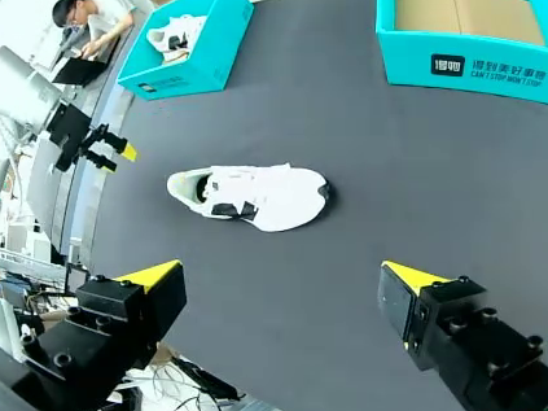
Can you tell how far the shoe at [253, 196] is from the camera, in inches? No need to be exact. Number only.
18

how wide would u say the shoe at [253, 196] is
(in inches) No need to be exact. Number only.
4

